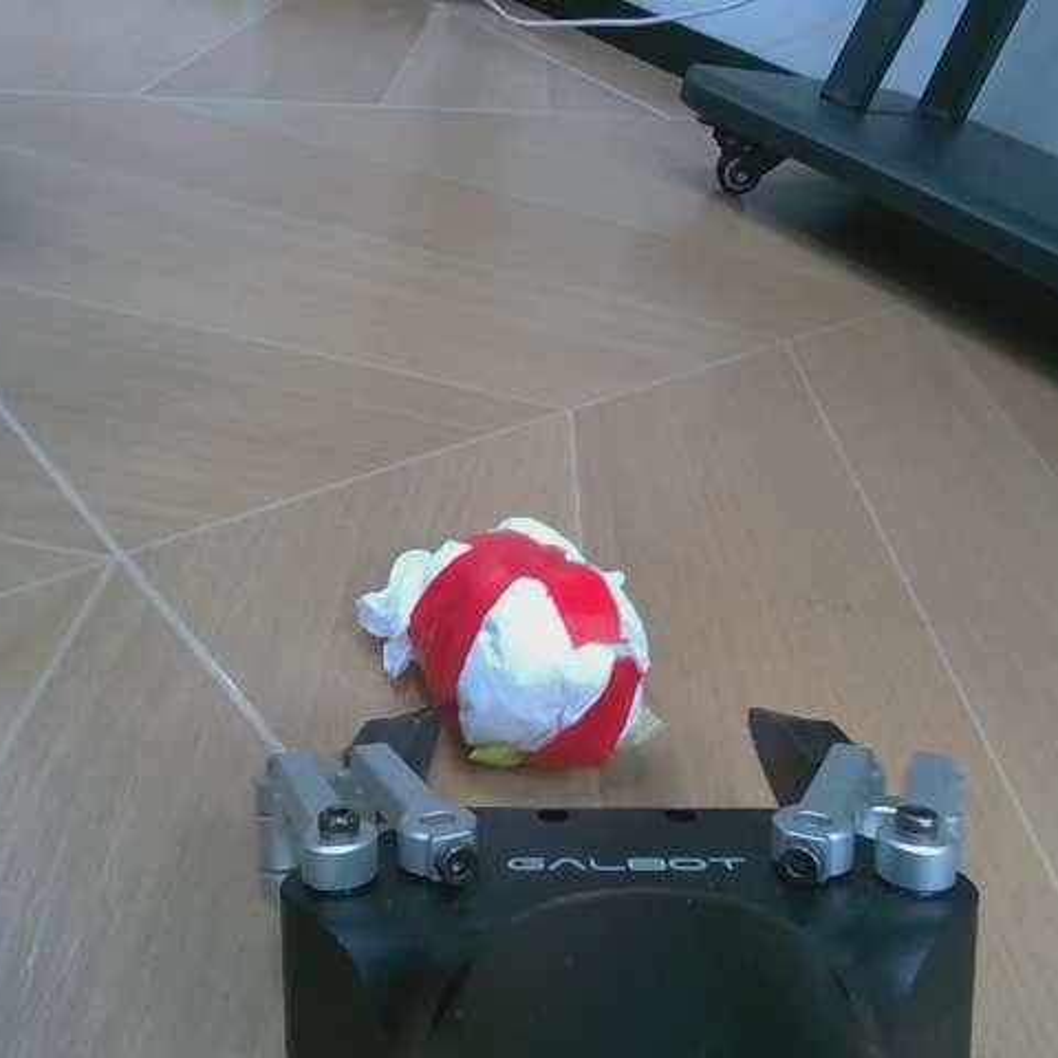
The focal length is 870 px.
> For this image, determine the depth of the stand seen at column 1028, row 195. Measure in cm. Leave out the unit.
65.9
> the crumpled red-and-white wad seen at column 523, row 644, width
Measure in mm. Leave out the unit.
74
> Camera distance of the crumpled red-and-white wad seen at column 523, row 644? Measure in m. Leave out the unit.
0.211
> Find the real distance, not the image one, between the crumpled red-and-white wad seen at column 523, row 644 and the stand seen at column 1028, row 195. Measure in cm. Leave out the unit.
65.0
